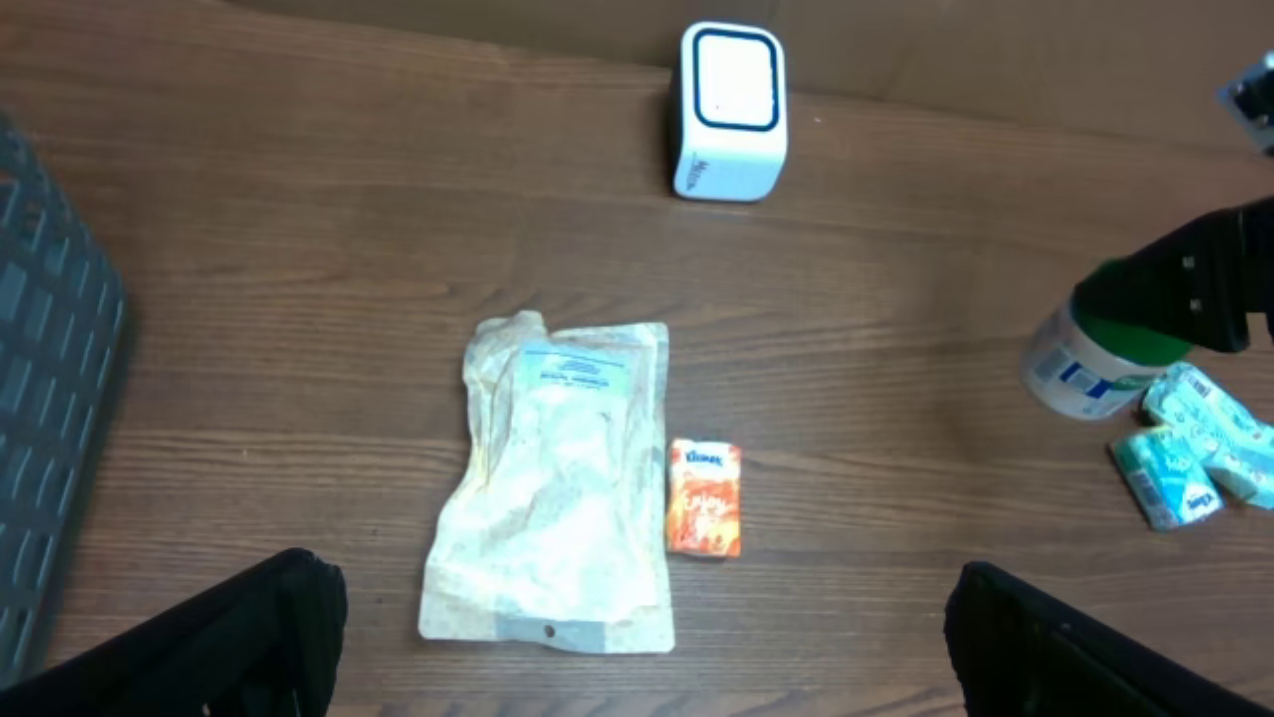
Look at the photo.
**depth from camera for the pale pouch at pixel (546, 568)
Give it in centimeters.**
40.2

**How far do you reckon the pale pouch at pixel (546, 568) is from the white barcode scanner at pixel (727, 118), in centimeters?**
36.7

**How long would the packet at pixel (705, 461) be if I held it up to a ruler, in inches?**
2.9

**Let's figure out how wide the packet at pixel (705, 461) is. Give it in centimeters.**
4.8

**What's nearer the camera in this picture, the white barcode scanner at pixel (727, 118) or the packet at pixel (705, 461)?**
packet

